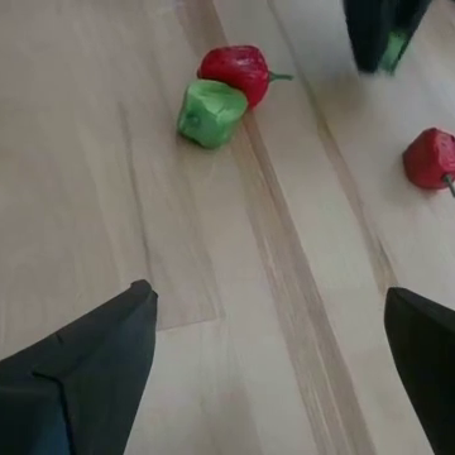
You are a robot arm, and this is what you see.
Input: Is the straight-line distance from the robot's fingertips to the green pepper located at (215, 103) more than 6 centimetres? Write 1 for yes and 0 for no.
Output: 1
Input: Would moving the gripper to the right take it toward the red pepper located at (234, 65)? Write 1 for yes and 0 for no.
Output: 0
